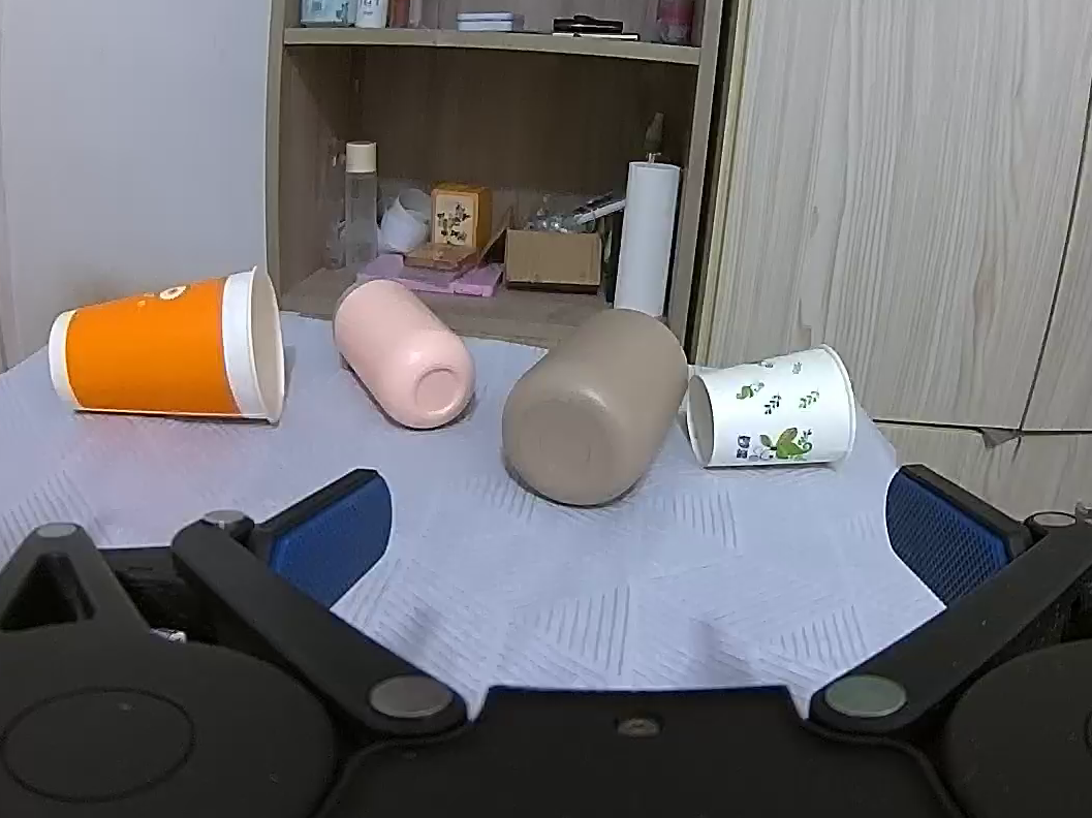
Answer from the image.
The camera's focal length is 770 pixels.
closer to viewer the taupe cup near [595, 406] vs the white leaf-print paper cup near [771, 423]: The taupe cup
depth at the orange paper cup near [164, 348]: 35.6 centimeters
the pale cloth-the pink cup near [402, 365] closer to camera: The pale cloth
